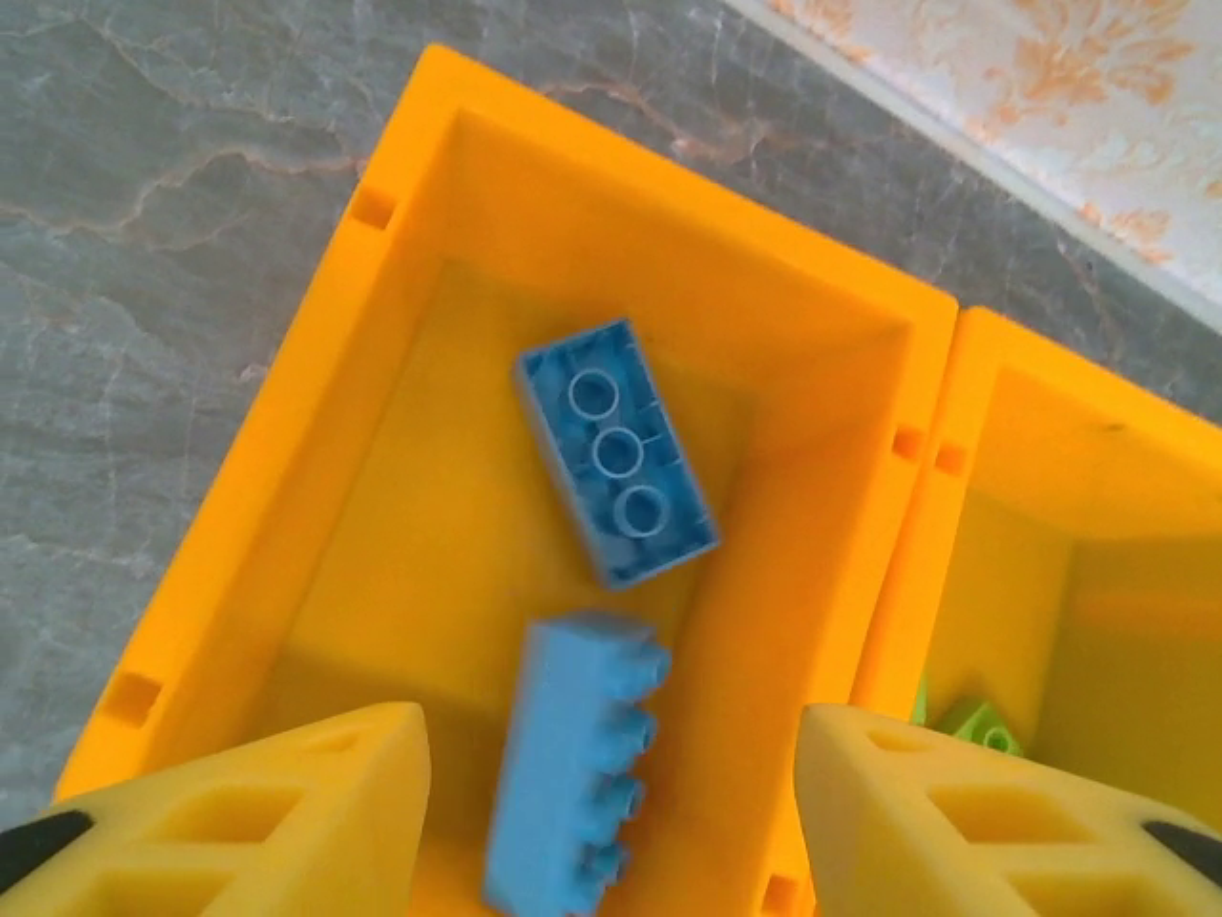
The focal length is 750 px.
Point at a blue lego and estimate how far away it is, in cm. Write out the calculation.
Pixel: (579, 734)
Opposite edges: (505, 754), (640, 781)
Size in the image = √((640 - 505)² + (781 - 754)²) = 138 px
Physical size ≈ 3.1 cm
Depth = focal length × physical size / size in the image = 750 × 3.1 / 138 = 16.8 cm
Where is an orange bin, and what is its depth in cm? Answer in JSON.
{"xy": [379, 539], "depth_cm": 19.7}
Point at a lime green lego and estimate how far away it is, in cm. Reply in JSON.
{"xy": [974, 721], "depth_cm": 22.0}
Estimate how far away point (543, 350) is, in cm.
19.3
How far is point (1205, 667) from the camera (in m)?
0.19
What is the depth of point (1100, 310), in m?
0.27
